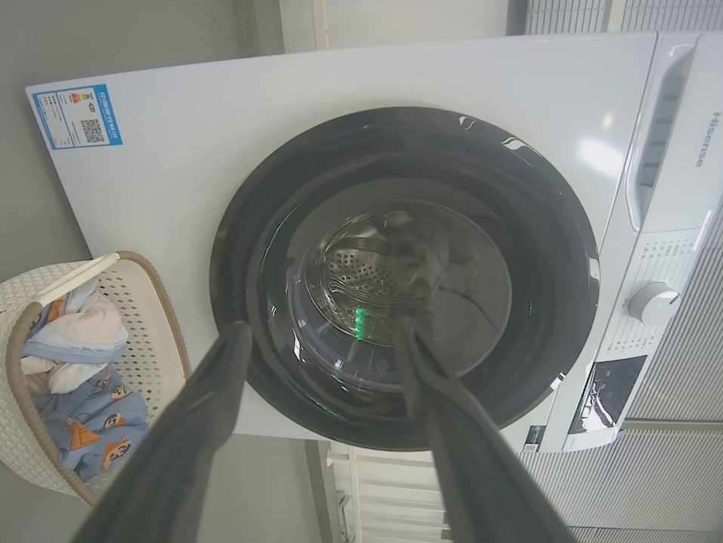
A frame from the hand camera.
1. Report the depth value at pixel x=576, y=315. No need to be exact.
46 cm.
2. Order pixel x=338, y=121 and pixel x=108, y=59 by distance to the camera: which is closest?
Pixel x=338, y=121.
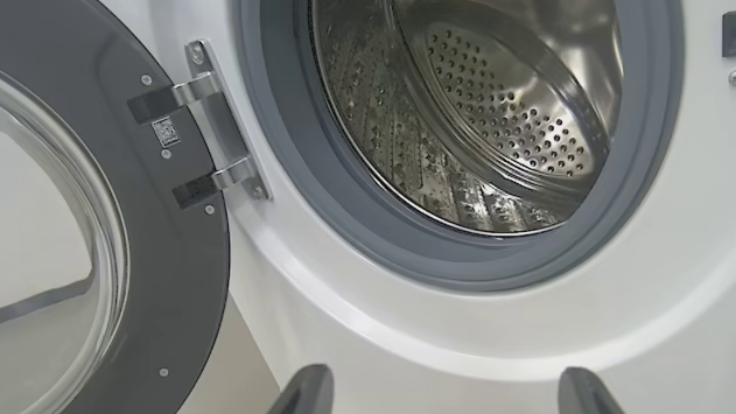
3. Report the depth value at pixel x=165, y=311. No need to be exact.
51 cm.
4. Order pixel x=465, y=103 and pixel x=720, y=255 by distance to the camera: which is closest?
Pixel x=720, y=255.
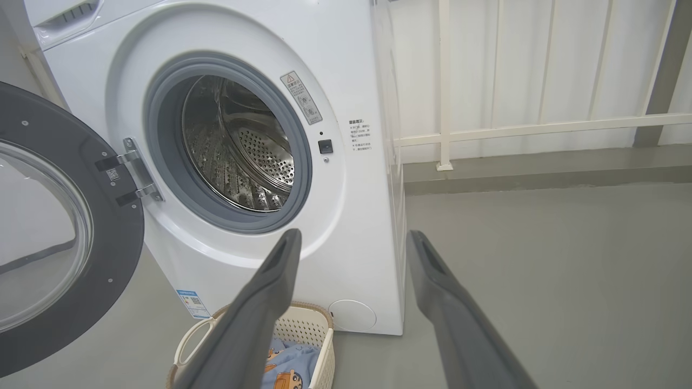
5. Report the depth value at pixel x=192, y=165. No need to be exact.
61 cm.
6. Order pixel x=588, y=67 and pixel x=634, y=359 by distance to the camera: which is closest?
Pixel x=634, y=359.
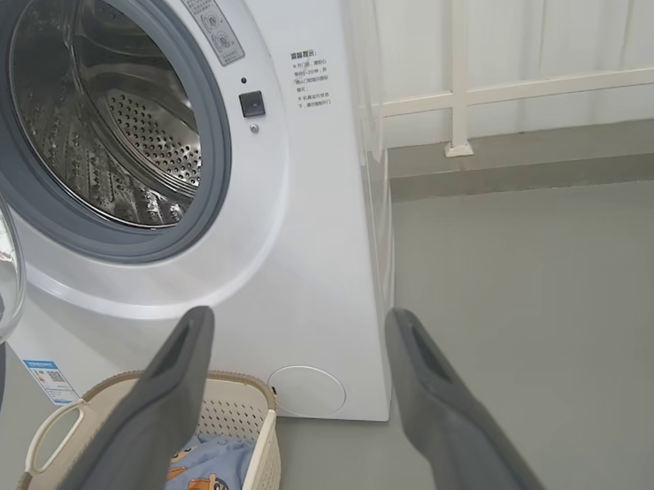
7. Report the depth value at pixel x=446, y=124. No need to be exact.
134 cm.
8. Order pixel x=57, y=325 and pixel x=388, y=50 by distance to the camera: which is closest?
Pixel x=57, y=325.
